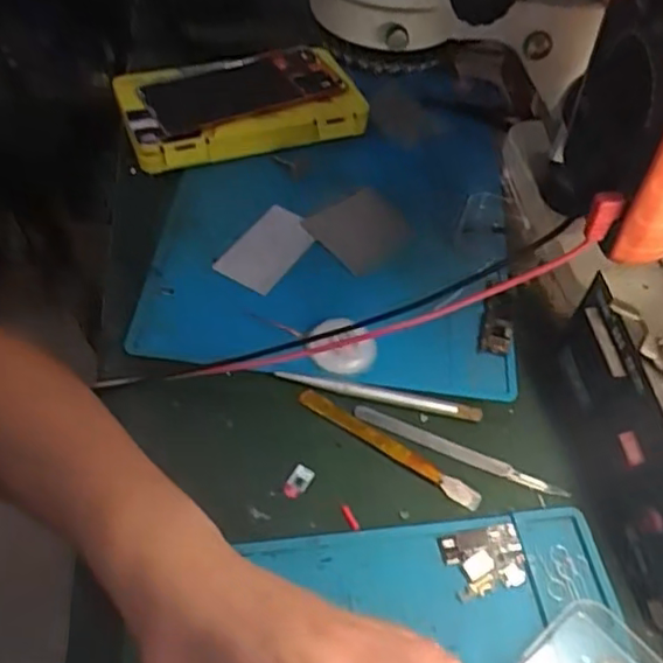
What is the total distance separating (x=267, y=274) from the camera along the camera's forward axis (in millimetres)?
478

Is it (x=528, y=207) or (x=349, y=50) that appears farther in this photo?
(x=528, y=207)

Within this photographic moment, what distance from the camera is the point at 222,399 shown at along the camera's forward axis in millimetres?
417

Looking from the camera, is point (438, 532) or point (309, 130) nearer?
point (438, 532)

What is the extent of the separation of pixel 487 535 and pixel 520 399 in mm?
94

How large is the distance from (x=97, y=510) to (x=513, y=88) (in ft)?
1.50

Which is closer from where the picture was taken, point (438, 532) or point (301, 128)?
point (438, 532)

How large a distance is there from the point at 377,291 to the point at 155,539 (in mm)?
238

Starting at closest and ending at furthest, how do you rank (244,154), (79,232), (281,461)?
(281,461) → (244,154) → (79,232)

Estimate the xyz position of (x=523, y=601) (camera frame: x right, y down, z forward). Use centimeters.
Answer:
(9.8, 13.8, 36.1)

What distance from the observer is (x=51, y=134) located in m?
1.01

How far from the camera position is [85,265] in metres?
1.26

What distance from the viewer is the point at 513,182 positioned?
0.57 meters

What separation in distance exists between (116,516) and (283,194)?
30.2 centimetres

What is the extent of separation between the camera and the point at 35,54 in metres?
0.93

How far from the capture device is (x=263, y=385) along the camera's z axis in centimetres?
42.9

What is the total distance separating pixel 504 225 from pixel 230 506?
0.29 metres

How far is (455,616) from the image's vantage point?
1.162 ft

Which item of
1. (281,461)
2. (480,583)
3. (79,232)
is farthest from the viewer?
(79,232)

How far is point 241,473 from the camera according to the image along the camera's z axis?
394 millimetres

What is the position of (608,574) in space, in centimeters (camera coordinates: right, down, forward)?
(14.9, 13.1, 38.0)

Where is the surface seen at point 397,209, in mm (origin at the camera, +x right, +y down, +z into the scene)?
(49, -90, 522)

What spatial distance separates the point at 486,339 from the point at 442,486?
109 millimetres
